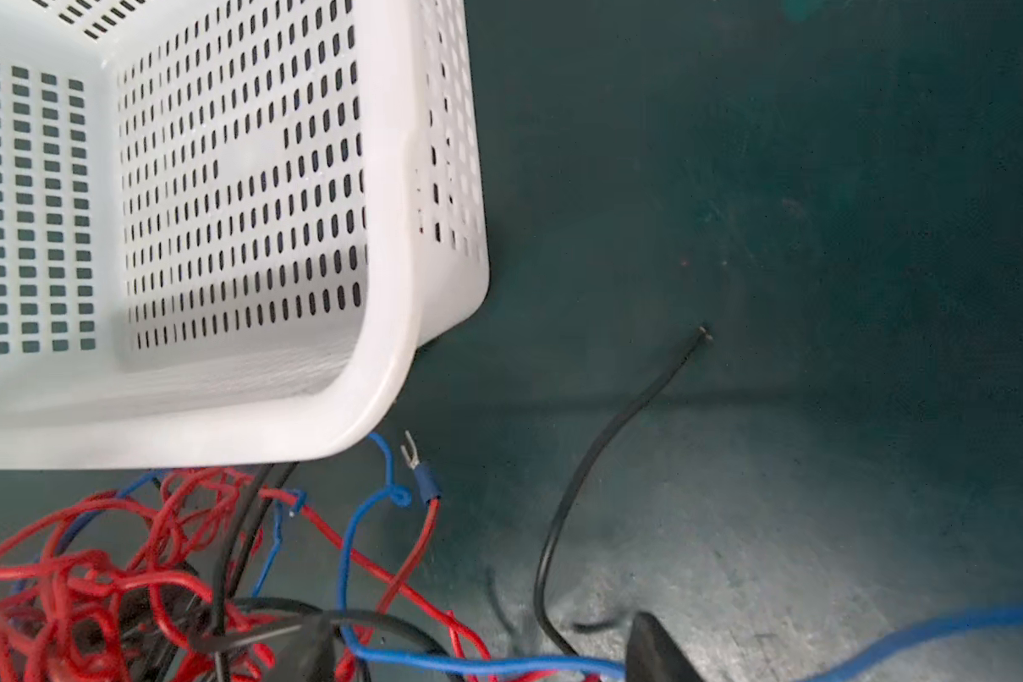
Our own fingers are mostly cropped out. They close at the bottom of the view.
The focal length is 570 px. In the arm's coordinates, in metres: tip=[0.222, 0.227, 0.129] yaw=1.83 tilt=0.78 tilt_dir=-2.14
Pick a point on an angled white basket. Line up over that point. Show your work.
Angled white basket: pixel (177, 154)
Spot straight below the gripper: (667, 505)
Gap right in the image: about -0.273 m
Gap up in the image: about 0.161 m
Image right, in the arm's axes = (cos(yaw), sin(yaw)) = (cos(1.83), sin(1.83)) = (-0.256, 0.967)
Image up, in the arm's axes = (-sin(yaw), cos(yaw)) = (-0.967, -0.256)
Move = gap right * image right + gap up * image up = -0.273 * (-0.256, 0.967) + 0.161 * (-0.967, -0.256) = (-0.086, -0.305) m
Goal = tip + move = (0.222, 0.227) + (-0.086, -0.305) = (0.136, -0.078) m
Length of the move = sqrt((-0.086)^2 + (-0.305)^2) = 0.317 m
Lined up already (within 0.02 m)? 0.317 >= 0.02, so no
